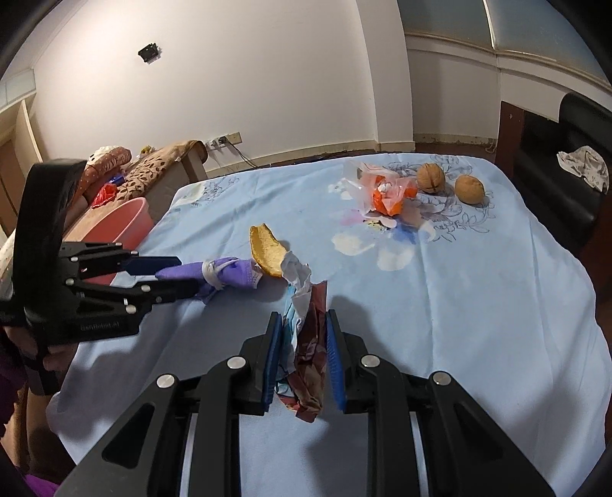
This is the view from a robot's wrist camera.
In the actual world, the spot at (x=352, y=362) is how far from the spot at (x=436, y=138)? Reply in plain English.
Answer: Approximately 2087 millimeters.
In the actual world, the spot at (x=323, y=301) is how far from the spot at (x=395, y=309)? Reply in plain English.
Answer: Approximately 61 millimeters.
In the actual world, the spot at (x=375, y=171) is how far from the spot at (x=432, y=81)? Reply in plain English.
Answer: Approximately 1839 millimeters.
How far does the spot at (x=375, y=171) lie from the point of view of this shot? Reply in plain English.
Answer: The spot at (x=375, y=171) sits about 215 millimeters away.
checking depth order, the spot at (x=436, y=138) or the spot at (x=395, y=309) nearer the camera? Reply in plain English.
Answer: the spot at (x=395, y=309)
